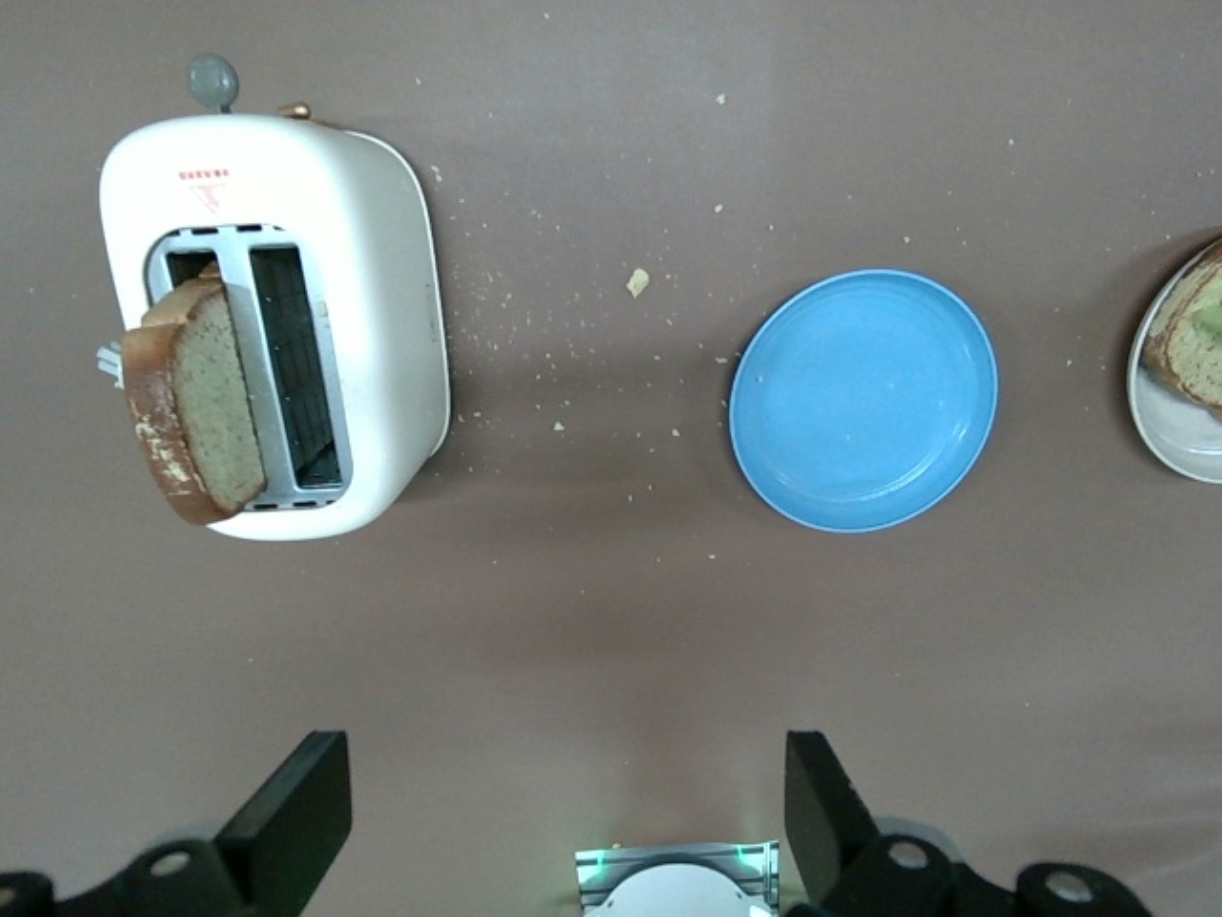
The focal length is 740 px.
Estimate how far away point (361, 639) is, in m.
0.62
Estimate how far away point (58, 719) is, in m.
0.64
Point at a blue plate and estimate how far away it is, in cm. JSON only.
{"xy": [863, 400], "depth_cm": 55.9}
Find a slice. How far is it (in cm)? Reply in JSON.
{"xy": [184, 381], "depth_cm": 32.8}
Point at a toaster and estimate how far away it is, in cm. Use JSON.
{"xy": [308, 211], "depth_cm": 36.0}
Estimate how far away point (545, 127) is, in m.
0.50
